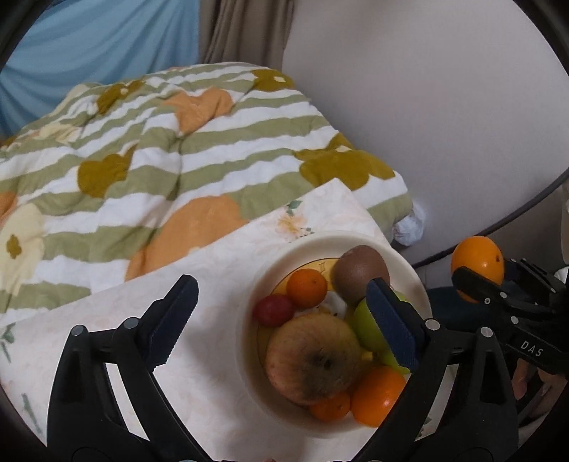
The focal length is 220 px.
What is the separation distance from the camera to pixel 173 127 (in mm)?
484

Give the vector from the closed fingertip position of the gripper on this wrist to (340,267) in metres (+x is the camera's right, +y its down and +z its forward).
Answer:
(0.052, 0.010, 0.060)

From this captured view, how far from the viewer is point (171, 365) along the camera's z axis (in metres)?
0.14

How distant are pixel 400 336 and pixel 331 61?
0.96 m

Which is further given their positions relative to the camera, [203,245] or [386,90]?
[386,90]

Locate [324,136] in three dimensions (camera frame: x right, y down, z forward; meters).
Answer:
(0.119, -0.238, 0.606)

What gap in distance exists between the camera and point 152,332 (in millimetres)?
62

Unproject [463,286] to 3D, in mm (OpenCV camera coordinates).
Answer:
(136, 52, 117)

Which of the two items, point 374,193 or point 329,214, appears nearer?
point 329,214

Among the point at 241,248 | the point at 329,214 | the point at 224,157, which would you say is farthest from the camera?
the point at 224,157

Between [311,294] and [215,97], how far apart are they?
0.67 m

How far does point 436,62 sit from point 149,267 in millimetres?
856

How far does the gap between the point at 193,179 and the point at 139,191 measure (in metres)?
0.14

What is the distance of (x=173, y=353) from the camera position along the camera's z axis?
150 millimetres

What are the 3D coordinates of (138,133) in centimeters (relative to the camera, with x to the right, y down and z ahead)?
(-40.1, -23.3, 47.9)

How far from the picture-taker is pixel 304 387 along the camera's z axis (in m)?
0.11

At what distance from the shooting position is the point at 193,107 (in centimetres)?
55.7

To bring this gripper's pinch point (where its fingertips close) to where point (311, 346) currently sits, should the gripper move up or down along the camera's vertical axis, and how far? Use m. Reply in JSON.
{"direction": "down", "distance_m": 0.045}

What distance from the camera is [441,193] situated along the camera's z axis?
1.824 ft

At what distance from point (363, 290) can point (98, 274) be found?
40.9 centimetres

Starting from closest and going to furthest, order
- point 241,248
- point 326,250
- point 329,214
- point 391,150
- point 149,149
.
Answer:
point 326,250 < point 241,248 < point 329,214 < point 149,149 < point 391,150

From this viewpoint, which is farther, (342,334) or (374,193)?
(374,193)

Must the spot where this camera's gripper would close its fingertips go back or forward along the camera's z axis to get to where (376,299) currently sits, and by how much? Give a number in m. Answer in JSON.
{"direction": "back", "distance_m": 0.033}

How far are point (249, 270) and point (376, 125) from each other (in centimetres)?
71.4

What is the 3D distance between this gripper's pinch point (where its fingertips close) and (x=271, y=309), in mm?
47

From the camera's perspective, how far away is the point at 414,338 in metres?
0.06

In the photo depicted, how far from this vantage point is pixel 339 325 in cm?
13.7
